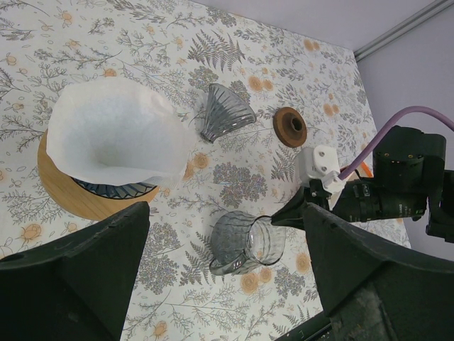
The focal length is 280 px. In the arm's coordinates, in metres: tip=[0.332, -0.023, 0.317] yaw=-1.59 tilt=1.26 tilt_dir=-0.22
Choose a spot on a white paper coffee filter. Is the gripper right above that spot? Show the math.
White paper coffee filter: pixel (115, 134)
Where the gripper would land: (110, 244)
Error right in the picture ≈ -0.042 m
Error up in the picture ≈ 0.087 m
Picture right, in the arm's axes = (cos(yaw), sin(yaw)) = (cos(-1.59), sin(-1.59)) = (-0.019, -1.000)
Picture up, in the arm's axes = (-sin(yaw), cos(yaw)) = (1.000, -0.019)
Move = error right × picture right + error up × picture up = -0.042 × (-0.019, -1.000) + 0.087 × (1.000, -0.019) = (0.088, 0.040) m
Target = tip + move = (0.332, -0.023) + (0.088, 0.040) = (0.420, 0.017) m
Length of the move = √(0.088² + 0.040²) = 0.097 m
Lined up (within 0.02 m)? 0.097 ≥ 0.02, so no
